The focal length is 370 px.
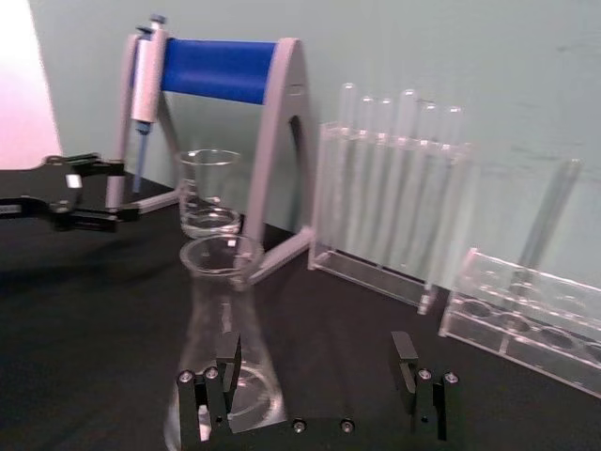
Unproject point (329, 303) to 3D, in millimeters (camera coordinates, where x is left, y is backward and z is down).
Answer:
(-35, -420, 89)

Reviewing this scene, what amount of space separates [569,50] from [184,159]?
464 mm

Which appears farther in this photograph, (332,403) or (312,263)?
(312,263)

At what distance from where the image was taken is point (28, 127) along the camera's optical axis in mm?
924

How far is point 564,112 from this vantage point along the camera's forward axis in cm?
33.8

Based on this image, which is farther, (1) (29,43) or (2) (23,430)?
(1) (29,43)

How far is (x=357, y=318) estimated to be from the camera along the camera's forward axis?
399 mm

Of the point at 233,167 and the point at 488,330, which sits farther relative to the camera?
the point at 233,167

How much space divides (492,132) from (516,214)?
9.1 centimetres

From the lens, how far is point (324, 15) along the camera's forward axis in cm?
44.7

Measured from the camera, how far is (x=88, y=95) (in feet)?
2.715

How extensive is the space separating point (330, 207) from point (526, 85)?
0.797ft

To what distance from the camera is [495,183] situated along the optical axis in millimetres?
393

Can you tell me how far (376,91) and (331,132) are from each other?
0.080 meters

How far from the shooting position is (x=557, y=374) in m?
0.337

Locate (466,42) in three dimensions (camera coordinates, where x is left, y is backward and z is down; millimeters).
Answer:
(-168, -368, -184)

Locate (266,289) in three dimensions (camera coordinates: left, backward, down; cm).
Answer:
(3.8, -43.9, 7.6)

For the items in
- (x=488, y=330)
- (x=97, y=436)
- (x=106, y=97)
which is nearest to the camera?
(x=97, y=436)

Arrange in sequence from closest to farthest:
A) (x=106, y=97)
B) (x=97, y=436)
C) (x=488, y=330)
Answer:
(x=97, y=436)
(x=488, y=330)
(x=106, y=97)

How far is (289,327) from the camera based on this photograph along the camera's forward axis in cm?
38.1

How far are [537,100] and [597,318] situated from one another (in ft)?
0.739

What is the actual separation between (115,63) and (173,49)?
12.91 inches

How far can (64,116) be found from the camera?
92.8 centimetres
